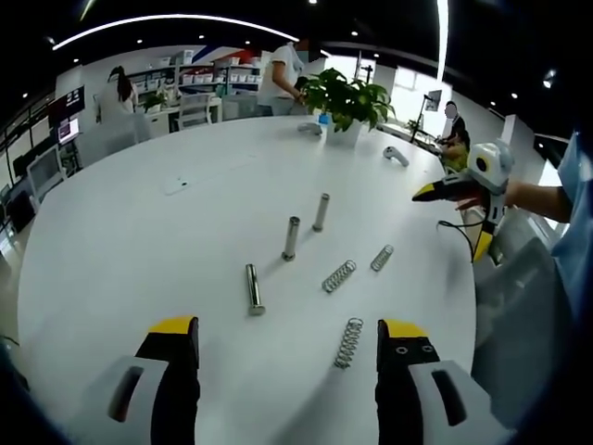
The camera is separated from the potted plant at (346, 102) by 0.607m.
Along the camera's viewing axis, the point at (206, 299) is 0.183m out.
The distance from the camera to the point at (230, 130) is 0.769m.
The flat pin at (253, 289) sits 0.192m from the camera.
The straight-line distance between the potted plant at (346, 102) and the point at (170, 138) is 0.745m.
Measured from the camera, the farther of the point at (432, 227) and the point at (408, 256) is the point at (432, 227).
